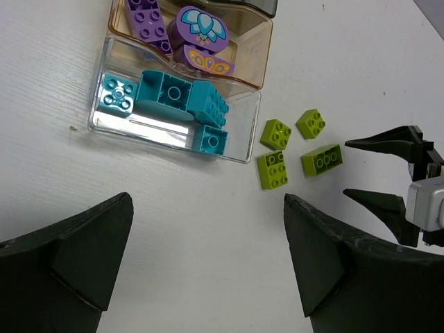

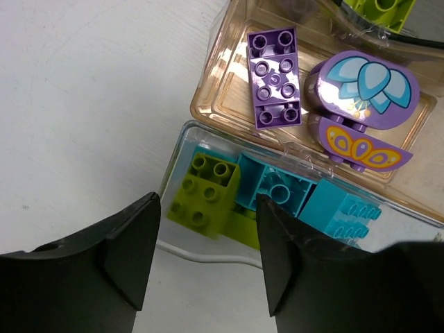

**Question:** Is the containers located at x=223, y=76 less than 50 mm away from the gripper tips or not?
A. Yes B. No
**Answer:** B.

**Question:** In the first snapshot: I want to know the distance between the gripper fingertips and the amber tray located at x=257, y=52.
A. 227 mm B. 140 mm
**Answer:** A.

